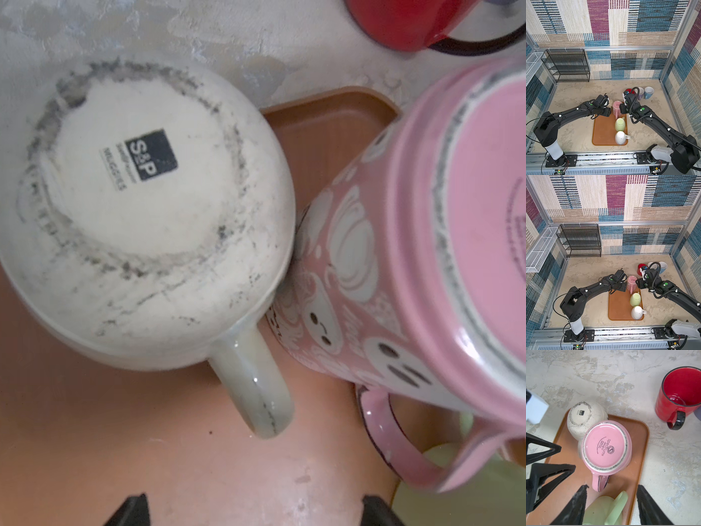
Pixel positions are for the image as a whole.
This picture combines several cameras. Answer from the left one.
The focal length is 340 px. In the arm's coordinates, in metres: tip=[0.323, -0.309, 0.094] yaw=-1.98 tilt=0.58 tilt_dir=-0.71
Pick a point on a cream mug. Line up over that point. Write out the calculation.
Cream mug: pixel (137, 208)
Spot straight below the gripper: (221, 412)
Error right in the picture ≈ -0.031 m
Error up in the picture ≈ 0.069 m
Picture right, in the arm's axes = (cos(yaw), sin(yaw)) = (cos(-1.98), sin(-1.98)) = (-0.398, -0.917)
Picture up, in the arm's axes = (-sin(yaw), cos(yaw)) = (0.917, -0.398)
Move = error right × picture right + error up × picture up = -0.031 × (-0.398, -0.917) + 0.069 × (0.917, -0.398) = (0.076, 0.001) m
New position = tip + move = (0.323, -0.309) + (0.076, 0.001) = (0.399, -0.308) m
Distance to move = √(0.076² + 0.001²) = 0.076 m
Lined up before the move (within 0.02 m)? 0.076 ≥ 0.02, so no
